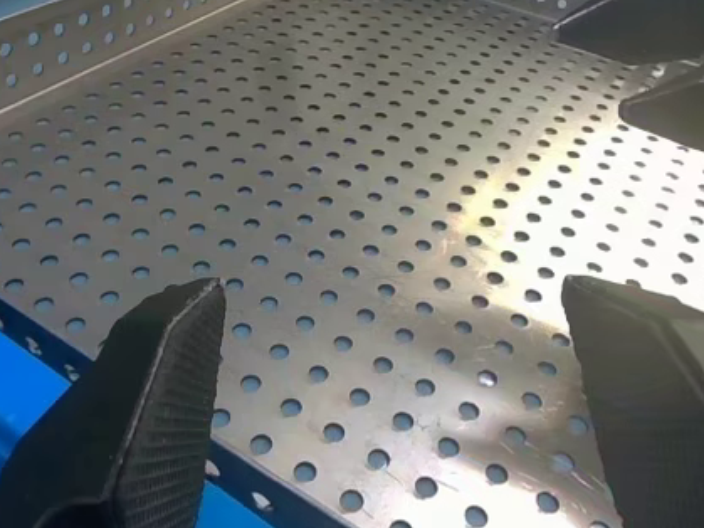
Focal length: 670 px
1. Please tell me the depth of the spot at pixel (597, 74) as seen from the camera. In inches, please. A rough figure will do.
15 inches.
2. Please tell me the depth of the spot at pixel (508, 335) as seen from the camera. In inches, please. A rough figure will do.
9 inches.
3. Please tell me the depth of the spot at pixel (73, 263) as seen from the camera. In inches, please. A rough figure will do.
9 inches.
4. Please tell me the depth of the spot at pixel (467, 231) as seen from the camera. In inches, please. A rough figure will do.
11 inches.
